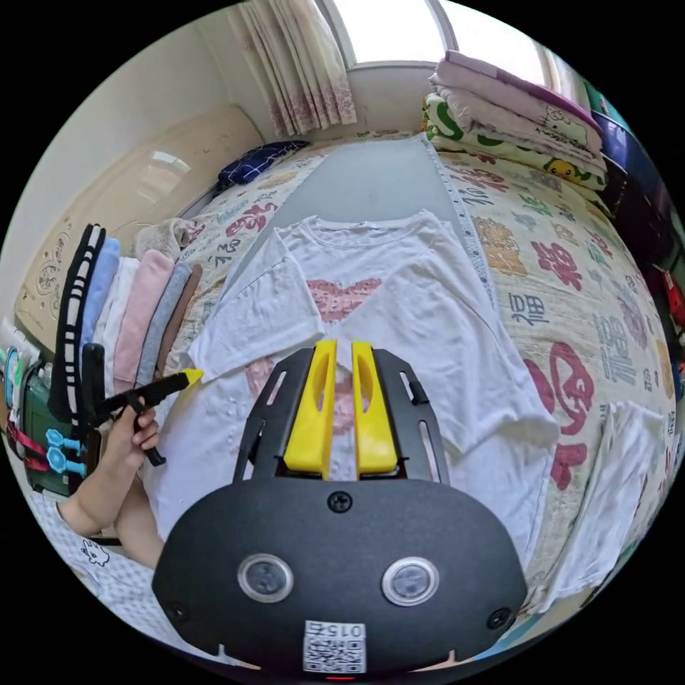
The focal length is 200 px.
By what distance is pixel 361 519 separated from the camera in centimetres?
3.9

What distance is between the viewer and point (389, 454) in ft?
0.204

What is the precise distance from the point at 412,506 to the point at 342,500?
0.019m

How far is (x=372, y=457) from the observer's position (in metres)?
0.062

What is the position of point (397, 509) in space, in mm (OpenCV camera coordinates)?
(14, 42, 41)

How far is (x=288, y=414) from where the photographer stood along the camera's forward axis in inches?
2.96

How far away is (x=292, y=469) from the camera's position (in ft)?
0.198

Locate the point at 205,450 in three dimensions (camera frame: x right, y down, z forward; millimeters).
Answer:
(-176, 131, 202)

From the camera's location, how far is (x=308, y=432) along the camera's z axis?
0.070m

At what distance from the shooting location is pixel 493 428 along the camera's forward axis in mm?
154

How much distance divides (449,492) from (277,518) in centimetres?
4.7

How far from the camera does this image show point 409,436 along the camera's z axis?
0.217ft

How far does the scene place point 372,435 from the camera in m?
0.069

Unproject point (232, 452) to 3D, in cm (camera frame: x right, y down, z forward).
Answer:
(-13.2, 12.4, 19.8)
